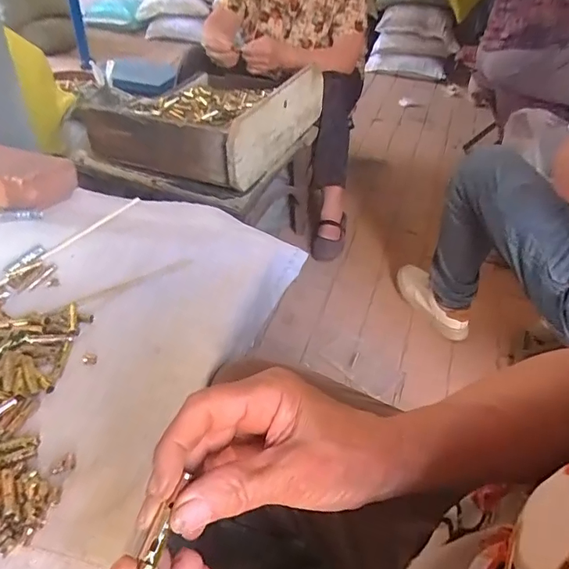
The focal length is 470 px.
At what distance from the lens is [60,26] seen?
7.291ft

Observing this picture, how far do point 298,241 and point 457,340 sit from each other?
59.9 centimetres

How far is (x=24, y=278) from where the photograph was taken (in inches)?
21.25

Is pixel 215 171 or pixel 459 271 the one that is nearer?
pixel 215 171

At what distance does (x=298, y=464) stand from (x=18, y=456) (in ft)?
0.871

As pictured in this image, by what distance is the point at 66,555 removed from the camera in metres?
0.323

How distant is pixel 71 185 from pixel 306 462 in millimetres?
628

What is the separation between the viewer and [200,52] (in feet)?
4.219

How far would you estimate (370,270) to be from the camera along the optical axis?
1490 mm

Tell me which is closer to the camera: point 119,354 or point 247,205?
point 119,354

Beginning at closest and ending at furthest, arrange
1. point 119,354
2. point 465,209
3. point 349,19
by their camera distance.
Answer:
1. point 119,354
2. point 465,209
3. point 349,19

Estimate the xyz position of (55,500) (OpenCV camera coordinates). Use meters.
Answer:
(-0.170, 0.161, 0.351)

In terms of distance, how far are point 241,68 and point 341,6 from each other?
0.348m

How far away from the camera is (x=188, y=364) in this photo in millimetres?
443

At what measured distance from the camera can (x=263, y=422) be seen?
0.242m

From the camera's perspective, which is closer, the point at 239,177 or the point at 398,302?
the point at 239,177

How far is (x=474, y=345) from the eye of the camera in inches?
48.51

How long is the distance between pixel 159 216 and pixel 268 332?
626 millimetres

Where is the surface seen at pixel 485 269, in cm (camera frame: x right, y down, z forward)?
(62.6, -4.7, 146.6)

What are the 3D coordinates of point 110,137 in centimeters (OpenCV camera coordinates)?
(-36.1, -30.6, 97.8)

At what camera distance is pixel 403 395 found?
1.108 meters

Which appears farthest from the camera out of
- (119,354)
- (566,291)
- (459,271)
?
(459,271)

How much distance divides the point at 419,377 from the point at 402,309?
27.6 centimetres
